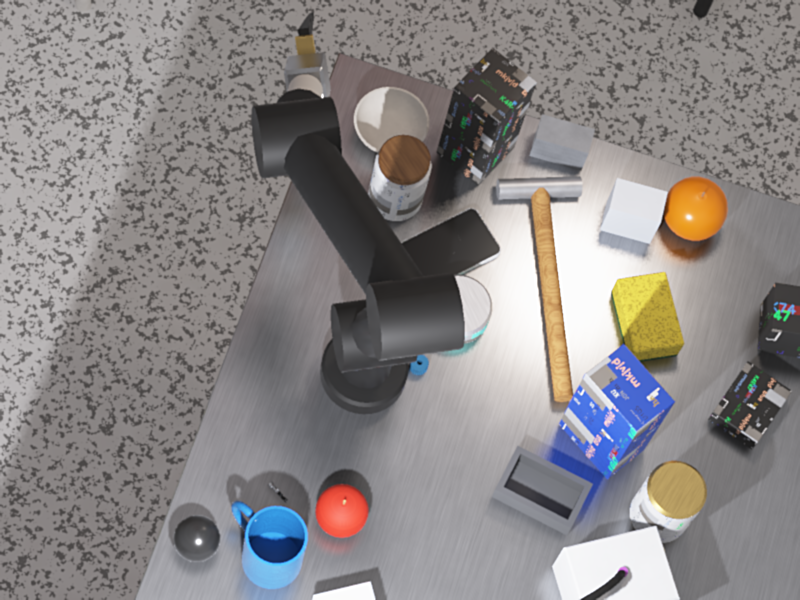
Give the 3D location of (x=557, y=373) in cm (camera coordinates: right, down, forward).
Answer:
(19.9, 9.3, 284.3)

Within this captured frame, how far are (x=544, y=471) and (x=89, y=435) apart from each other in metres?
1.131

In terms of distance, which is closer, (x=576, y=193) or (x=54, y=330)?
(x=576, y=193)

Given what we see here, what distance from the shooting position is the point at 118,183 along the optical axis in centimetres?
387.6

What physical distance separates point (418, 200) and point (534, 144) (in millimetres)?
183

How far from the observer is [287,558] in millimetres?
2734

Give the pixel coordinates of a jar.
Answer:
(400, 177)

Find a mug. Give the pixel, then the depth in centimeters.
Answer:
(271, 544), 273.8 centimeters

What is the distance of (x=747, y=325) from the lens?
2.922m

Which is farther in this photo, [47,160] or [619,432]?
[47,160]

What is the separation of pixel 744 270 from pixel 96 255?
1301mm

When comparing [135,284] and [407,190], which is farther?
[135,284]

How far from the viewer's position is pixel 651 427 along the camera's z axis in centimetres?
271.2

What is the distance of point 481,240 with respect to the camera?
2.919 meters

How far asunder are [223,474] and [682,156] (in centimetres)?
151.3

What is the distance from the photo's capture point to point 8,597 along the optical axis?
3581 millimetres

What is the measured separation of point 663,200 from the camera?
2.902 meters

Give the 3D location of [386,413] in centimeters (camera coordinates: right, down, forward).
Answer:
(-1.7, 14.2, 282.3)

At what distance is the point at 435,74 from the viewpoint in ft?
13.200
